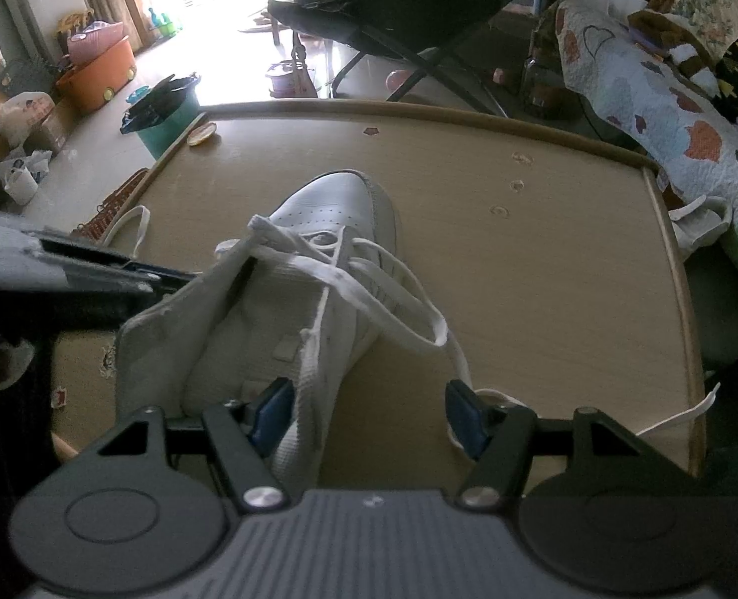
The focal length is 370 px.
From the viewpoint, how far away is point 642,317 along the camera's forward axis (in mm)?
202

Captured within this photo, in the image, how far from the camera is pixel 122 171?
1.14 meters

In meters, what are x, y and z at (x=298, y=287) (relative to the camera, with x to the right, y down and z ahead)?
(-0.027, -0.005, 0.138)

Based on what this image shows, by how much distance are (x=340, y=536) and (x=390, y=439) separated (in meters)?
0.14

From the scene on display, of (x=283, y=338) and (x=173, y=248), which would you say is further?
(x=173, y=248)

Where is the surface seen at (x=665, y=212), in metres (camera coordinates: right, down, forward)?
(0.261, -0.077, 0.242)

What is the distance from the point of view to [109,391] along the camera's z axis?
0.20 meters

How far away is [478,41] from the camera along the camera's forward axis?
1151 millimetres

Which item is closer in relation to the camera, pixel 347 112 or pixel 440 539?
pixel 440 539

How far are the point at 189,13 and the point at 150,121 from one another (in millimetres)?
2611

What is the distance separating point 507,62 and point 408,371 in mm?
1432

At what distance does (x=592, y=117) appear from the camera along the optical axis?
0.96 metres

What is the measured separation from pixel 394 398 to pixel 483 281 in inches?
3.64

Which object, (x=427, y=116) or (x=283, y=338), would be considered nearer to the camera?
(x=283, y=338)

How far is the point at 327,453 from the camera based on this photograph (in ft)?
0.58

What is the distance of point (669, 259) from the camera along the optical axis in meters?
0.22

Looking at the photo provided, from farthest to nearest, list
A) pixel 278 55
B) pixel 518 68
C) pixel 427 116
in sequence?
pixel 278 55
pixel 518 68
pixel 427 116

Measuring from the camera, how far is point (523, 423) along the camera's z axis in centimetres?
7.8

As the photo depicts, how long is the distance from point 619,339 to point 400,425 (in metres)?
0.15

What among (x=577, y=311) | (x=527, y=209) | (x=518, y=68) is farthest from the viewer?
(x=518, y=68)

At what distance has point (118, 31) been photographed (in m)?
1.38

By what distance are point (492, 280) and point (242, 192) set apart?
20.6 cm

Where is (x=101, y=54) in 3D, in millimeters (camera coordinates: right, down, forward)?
(-1553, -1422, 1355)
